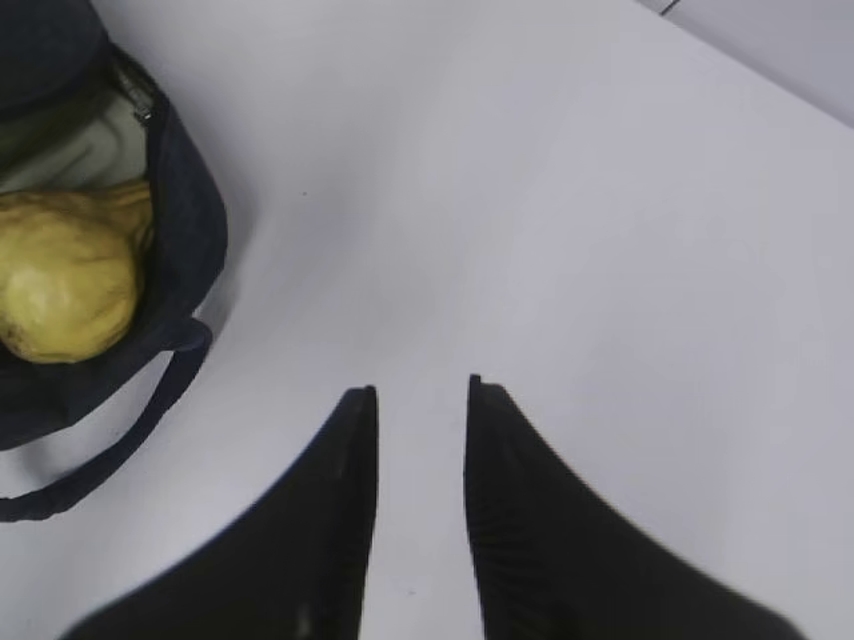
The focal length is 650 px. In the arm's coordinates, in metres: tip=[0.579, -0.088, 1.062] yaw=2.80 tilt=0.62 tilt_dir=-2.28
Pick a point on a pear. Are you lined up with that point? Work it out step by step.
Pear: at (60, 274)
Going straight down, the gripper lands at: (297, 407)
Gap right in the image: about -0.098 m
Gap up in the image: about 0.052 m
Image right, in the arm's axes = (cos(yaw), sin(yaw)) = (cos(2.80), sin(2.80)) = (-0.942, 0.335)
Image up, in the arm's axes = (-sin(yaw), cos(yaw)) = (-0.335, -0.942)
Move = gap right * image right + gap up * image up = -0.098 * (-0.942, 0.335) + 0.052 * (-0.335, -0.942) = (0.075, -0.082) m
Target = tip + move = (0.579, -0.088) + (0.075, -0.082) = (0.654, -0.170) m
Distance to move = sqrt(0.075^2 + (-0.082)^2) = 0.111 m
Lined up (within 0.02 m)? 0.111 >= 0.02, so no
